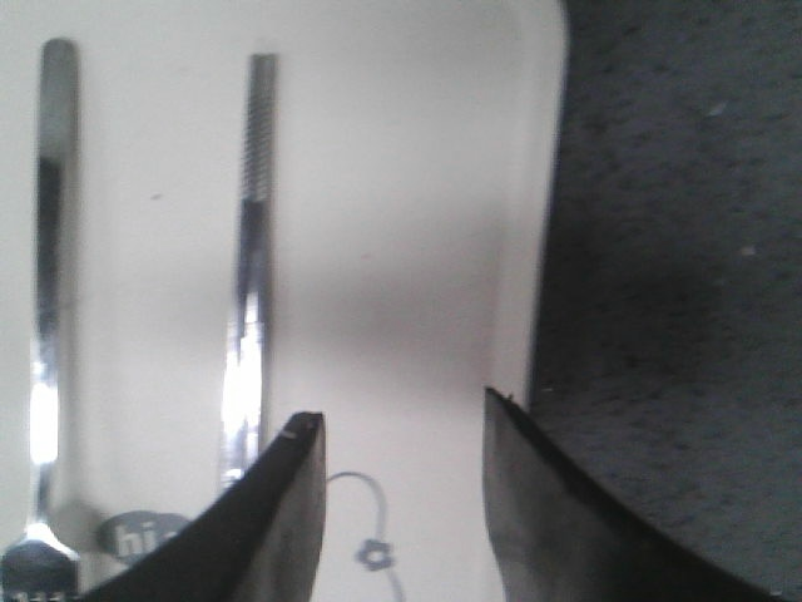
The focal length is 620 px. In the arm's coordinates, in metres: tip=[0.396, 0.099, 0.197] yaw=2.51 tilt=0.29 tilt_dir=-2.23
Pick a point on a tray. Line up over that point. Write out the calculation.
Tray: pixel (401, 188)
Where the gripper would land: (409, 374)
Gap right in the image ≈ -0.001 m
Gap up in the image ≈ 0.057 m
Image right, in the arm's axes = (cos(yaw), sin(yaw)) = (cos(2.51), sin(2.51)) = (-0.807, 0.590)
Image up, in the arm's axes = (-sin(yaw), cos(yaw)) = (-0.590, -0.807)
Move = gap right × image right + gap up × image up = -0.001 × (-0.807, 0.590) + 0.057 × (-0.590, -0.807) = (-0.033, -0.047) m
New position = tip + move = (0.396, 0.099) + (-0.033, -0.047) = (0.363, 0.052) m
Length of the move = √((-0.033)² + (-0.047)²) = 0.057 m
Lined up already (within 0.02 m)? 0.057 ≥ 0.02, so no
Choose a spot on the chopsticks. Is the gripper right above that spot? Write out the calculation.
Chopsticks: pixel (251, 289)
Where the gripper would land: (409, 374)
Gap right in the image ≈ -0.046 m
Gap up in the image ≈ 0.028 m
Image right, in the arm's axes = (cos(yaw), sin(yaw)) = (cos(2.51), sin(2.51)) = (-0.807, 0.590)
Image up, in the arm's axes = (-sin(yaw), cos(yaw)) = (-0.590, -0.807)
Move = gap right × image right + gap up × image up = -0.046 × (-0.807, 0.590) + 0.028 × (-0.590, -0.807) = (0.021, -0.050) m
New position = tip + move = (0.396, 0.099) + (0.021, -0.050) = (0.417, 0.049) m
Length of the move = √(0.021² + (-0.050)²) = 0.054 m
Lined up (within 0.02 m)? 0.054 ≥ 0.02, so no
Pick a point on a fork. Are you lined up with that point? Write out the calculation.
Fork: pixel (44, 314)
Where the gripper would land: (409, 374)
Gap right in the image ≈ -0.107 m
Gap up in the image ≈ 0.022 m
Image right, in the arm's axes = (cos(yaw), sin(yaw)) = (cos(2.51), sin(2.51)) = (-0.807, 0.590)
Image up, in the arm's axes = (-sin(yaw), cos(yaw)) = (-0.590, -0.807)
Move = gap right × image right + gap up × image up = -0.107 × (-0.807, 0.590) + 0.022 × (-0.590, -0.807) = (0.073, -0.081) m
New position = tip + move = (0.396, 0.099) + (0.073, -0.081) = (0.469, 0.018) m
Length of the move = √(0.073² + (-0.081)²) = 0.109 m
Lined up (within 0.02 m)? 0.109 ≥ 0.02, so no
